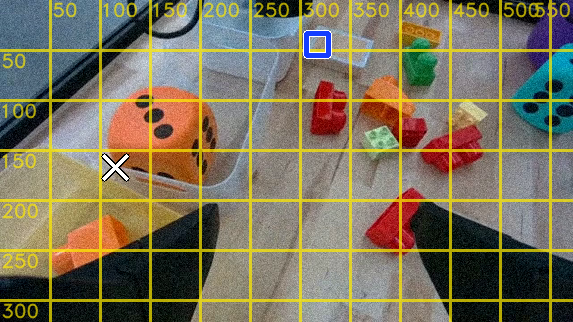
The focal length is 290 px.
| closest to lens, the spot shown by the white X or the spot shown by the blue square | The spot shown by the white X |
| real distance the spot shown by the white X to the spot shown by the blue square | 31.8 centimetres |
